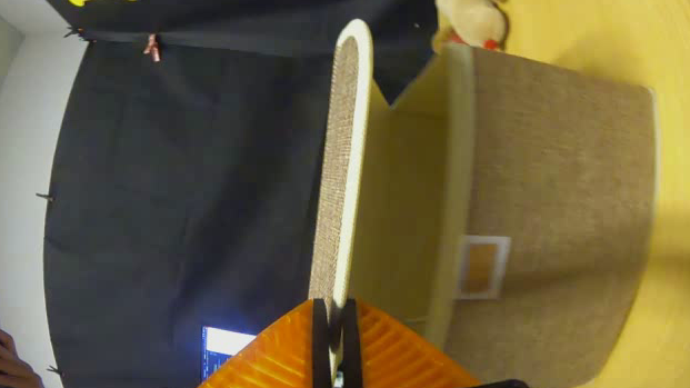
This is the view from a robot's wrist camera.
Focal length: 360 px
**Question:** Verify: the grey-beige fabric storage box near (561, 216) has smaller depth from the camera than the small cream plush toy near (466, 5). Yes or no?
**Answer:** Yes.

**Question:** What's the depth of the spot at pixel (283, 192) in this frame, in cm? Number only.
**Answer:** 110.6

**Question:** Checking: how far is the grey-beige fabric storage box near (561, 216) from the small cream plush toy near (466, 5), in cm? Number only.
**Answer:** 42.6

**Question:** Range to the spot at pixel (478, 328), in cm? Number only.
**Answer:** 17.8

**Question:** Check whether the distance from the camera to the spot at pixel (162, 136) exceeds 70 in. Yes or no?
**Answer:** No.

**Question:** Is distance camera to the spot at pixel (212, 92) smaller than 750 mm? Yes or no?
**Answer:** No.

